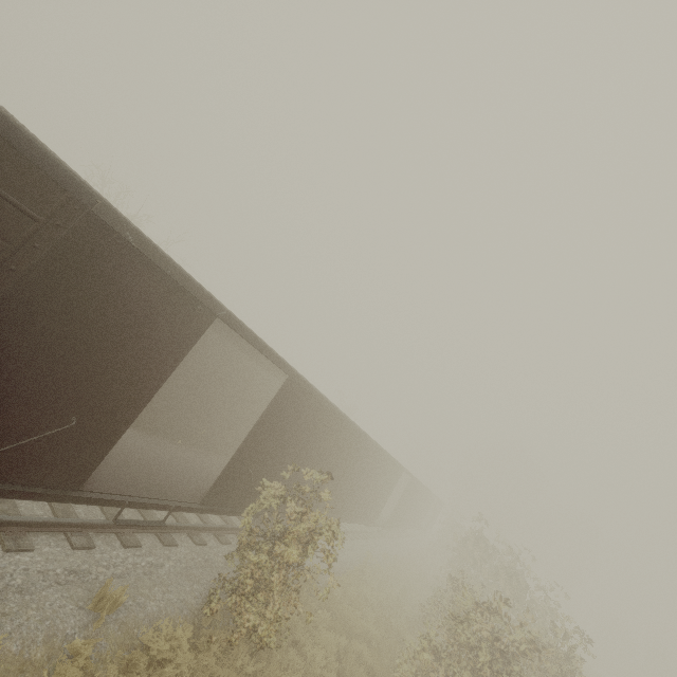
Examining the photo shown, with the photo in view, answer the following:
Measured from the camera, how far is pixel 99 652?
4.96 m

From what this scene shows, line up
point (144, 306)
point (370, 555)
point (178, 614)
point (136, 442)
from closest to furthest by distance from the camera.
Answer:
point (144, 306)
point (178, 614)
point (136, 442)
point (370, 555)

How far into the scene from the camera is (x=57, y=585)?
5.26 metres

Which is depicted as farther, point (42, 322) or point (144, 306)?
point (144, 306)

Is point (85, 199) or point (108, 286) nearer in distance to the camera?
point (85, 199)

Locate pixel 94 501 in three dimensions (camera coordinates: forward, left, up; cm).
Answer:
(529, 381, -256)

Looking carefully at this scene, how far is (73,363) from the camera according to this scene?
4453mm

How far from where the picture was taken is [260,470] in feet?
28.5

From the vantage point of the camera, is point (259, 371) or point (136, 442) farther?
point (259, 371)

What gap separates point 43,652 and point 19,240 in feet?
17.1

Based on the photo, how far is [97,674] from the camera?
4758 millimetres

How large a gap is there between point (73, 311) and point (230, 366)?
6.97 metres

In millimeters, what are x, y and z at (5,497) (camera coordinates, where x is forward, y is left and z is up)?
(4312, 4238, -2028)

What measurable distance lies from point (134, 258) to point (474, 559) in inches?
922

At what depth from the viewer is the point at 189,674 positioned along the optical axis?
5.24m

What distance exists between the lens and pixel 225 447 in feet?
40.6

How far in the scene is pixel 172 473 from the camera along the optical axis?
8055 mm

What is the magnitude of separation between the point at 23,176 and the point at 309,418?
7.68 meters

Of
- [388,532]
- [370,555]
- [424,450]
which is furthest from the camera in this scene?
[424,450]

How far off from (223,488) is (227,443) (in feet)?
15.8

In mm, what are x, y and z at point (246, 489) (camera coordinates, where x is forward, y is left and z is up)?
(8523, 2304, -3796)
